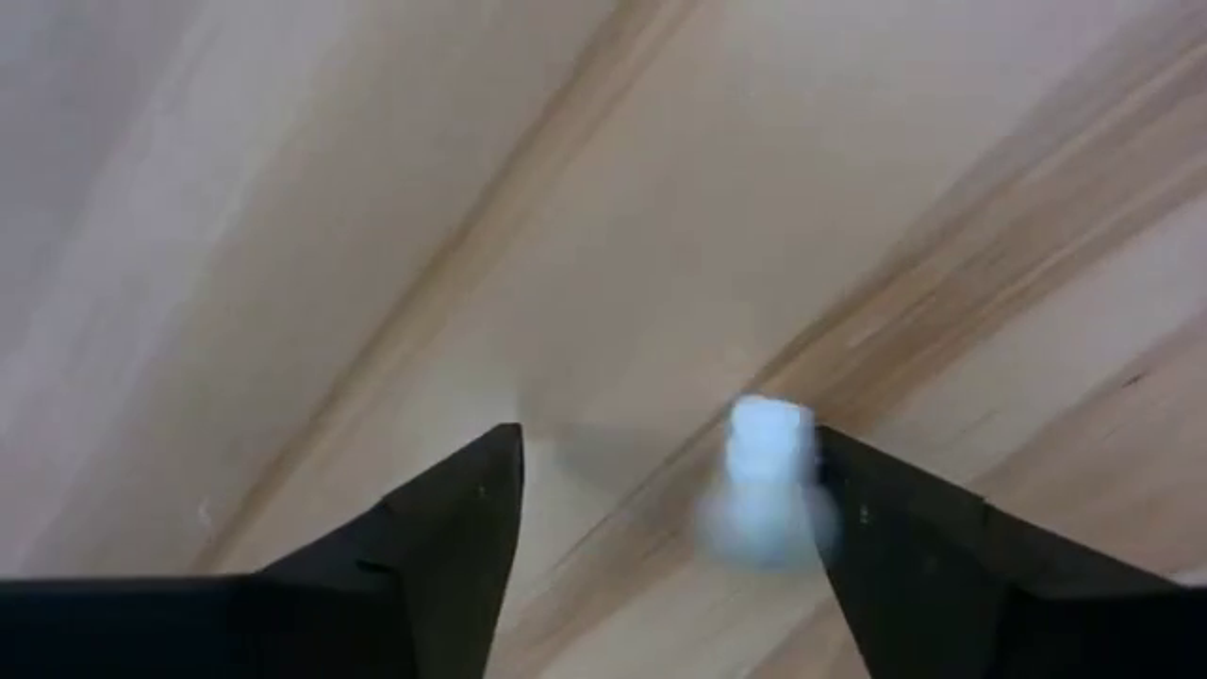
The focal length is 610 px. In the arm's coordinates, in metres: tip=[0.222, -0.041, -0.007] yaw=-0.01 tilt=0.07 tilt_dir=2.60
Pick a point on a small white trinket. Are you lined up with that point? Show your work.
Small white trinket: at (766, 480)
Spot straight below the gripper: (664, 440)
Error right in the image ~ 0.019 m
Error up in the image ~ -0.008 m
Image right, in the arm's axes = (cos(yaw), sin(yaw)) = (cos(-0.01), sin(-0.01)) = (1.000, -0.010)
Image up, in the arm's axes = (-sin(yaw), cos(yaw)) = (0.010, 1.000)
Move = error right * image right + error up * image up = 0.019 * (1.000, -0.010) + (-0.008) * (0.010, 1.000) = (0.019, -0.008) m
Target = tip + move = (0.222, -0.041) + (0.019, -0.008) = (0.241, -0.049) m
Length of the move = sqrt(0.019**2 + (-0.008)**2) = 0.021 m
Lined up (within 0.02 m)? 0.021 >= 0.02, so no
